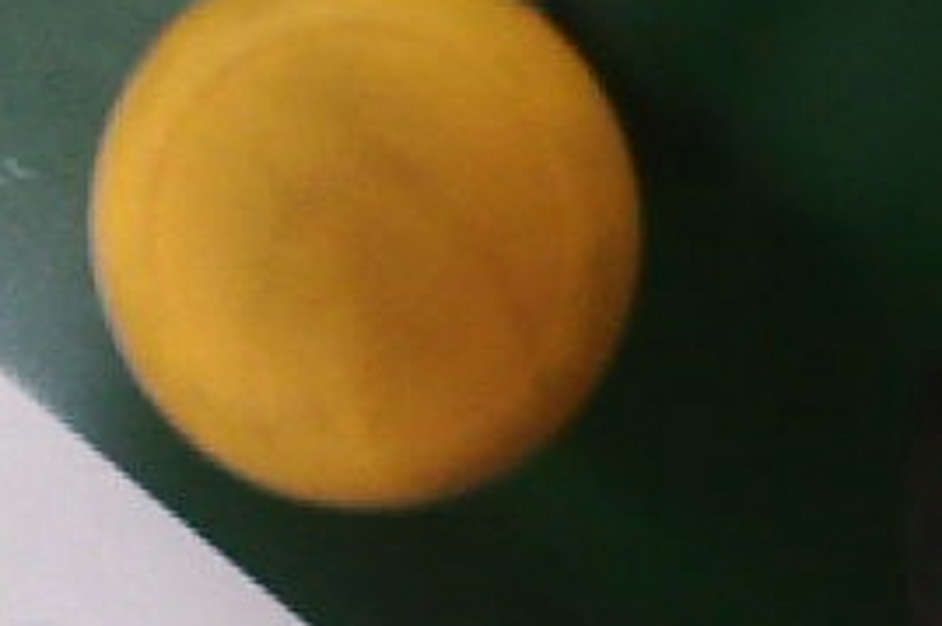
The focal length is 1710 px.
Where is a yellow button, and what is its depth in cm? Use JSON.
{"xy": [372, 222], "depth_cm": 11.9}
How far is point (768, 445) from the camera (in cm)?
18.9
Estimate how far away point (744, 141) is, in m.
0.187
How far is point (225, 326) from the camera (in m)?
0.121
